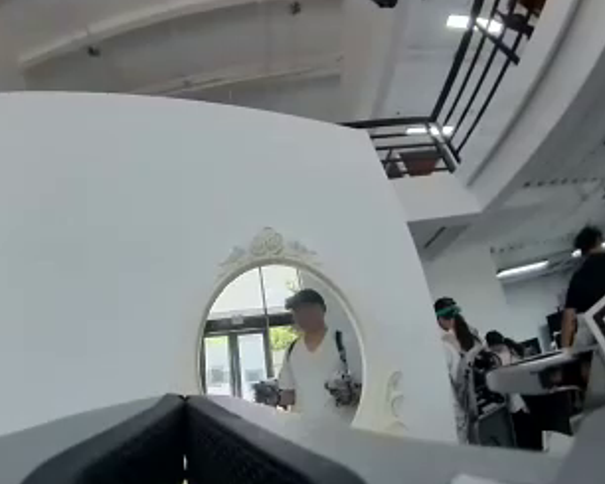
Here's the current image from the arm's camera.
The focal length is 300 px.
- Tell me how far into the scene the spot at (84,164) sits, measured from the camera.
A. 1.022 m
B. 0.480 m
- A.
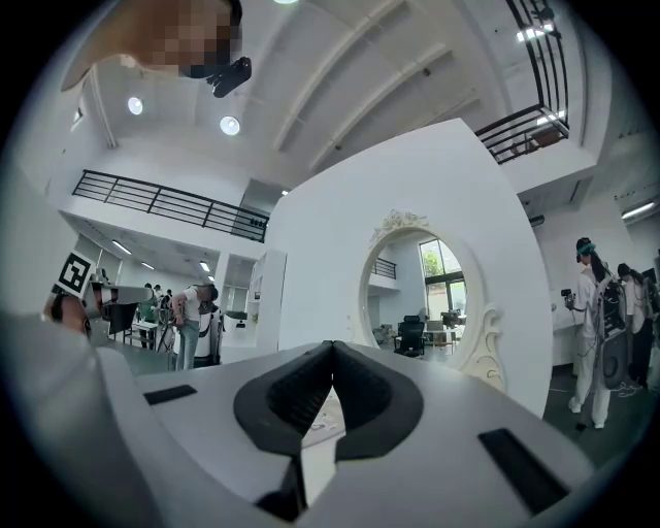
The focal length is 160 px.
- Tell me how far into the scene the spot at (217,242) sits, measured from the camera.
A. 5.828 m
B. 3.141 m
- B.
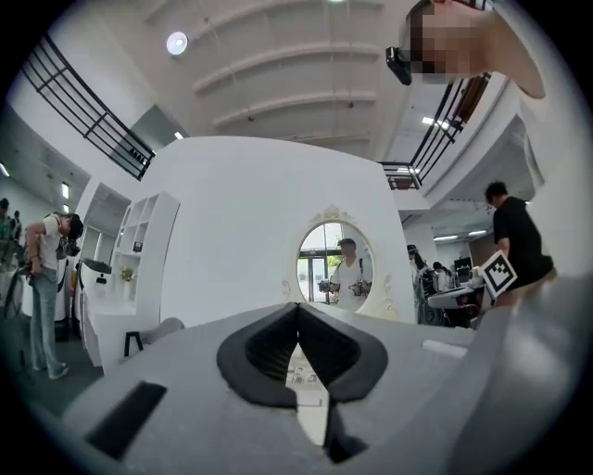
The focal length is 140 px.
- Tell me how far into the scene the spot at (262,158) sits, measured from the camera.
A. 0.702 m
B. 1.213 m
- B.
